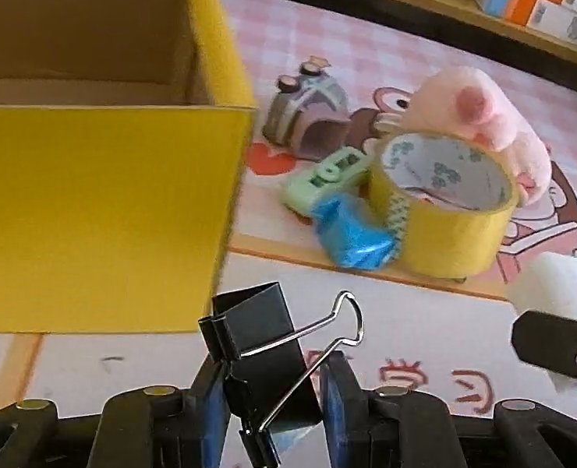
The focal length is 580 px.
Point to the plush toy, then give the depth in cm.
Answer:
[481, 117], 32.9 cm

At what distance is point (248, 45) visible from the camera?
465 millimetres

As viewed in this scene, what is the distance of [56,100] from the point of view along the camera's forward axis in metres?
0.352

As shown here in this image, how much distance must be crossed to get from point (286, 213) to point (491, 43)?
417 mm

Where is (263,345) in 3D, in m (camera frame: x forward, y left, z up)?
(0.127, 0.005, -0.025)

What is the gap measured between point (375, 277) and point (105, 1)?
0.767ft

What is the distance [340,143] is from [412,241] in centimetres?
9.4

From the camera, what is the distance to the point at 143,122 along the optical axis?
0.170 m

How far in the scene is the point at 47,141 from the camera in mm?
166

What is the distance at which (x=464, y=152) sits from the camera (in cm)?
33.3

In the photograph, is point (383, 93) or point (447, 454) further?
point (383, 93)

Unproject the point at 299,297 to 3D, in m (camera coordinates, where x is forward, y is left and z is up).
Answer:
(0.284, -0.006, -0.031)

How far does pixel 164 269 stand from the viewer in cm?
22.0

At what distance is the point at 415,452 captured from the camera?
80 mm

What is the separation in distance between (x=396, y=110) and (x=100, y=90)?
0.224 metres

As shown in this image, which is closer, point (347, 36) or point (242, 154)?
point (242, 154)

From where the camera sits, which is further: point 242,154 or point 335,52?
point 335,52

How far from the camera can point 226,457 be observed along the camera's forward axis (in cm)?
21.5
